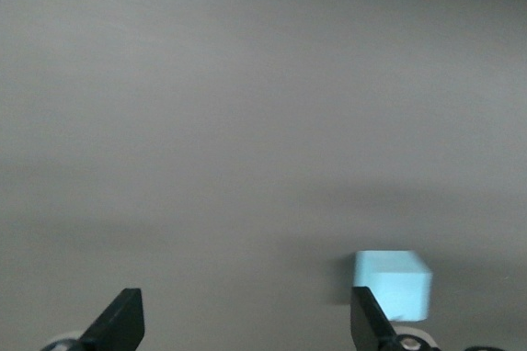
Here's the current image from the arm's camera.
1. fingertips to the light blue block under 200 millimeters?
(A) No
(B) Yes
(A)
